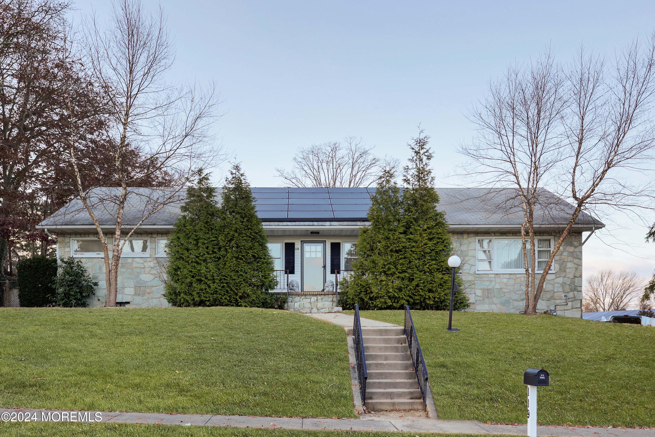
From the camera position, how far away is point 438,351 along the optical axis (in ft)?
30.8

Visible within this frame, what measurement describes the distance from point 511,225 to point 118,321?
1190 cm

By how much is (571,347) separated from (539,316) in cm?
424

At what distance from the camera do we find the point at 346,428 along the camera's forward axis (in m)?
6.22

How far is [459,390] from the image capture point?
770cm

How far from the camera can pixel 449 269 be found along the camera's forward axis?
1500 cm

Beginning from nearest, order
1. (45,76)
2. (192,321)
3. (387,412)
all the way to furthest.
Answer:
(387,412) → (192,321) → (45,76)

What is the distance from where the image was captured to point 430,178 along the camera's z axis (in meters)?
15.2

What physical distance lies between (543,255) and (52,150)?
62.0 feet

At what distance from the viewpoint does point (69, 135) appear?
1505cm

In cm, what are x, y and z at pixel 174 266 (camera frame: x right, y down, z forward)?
(-466, 144, 1459)

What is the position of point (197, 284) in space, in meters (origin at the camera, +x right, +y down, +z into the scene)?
(-3.90, 1.98, 14.43)

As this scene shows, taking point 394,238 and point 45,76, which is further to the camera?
point 45,76

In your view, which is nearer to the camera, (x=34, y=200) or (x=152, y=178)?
(x=152, y=178)

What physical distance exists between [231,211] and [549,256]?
10544 millimetres

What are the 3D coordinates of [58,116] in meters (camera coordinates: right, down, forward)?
(-9.52, -3.62, 17.00)

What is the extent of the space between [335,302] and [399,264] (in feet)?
7.72

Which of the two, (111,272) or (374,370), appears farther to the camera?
(111,272)

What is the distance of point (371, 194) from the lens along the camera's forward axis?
56.4 ft

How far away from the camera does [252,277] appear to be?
48.0 feet

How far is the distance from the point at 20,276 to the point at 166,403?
1230 cm

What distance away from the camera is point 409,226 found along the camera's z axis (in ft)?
49.6

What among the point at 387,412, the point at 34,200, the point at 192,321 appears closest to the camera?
the point at 387,412
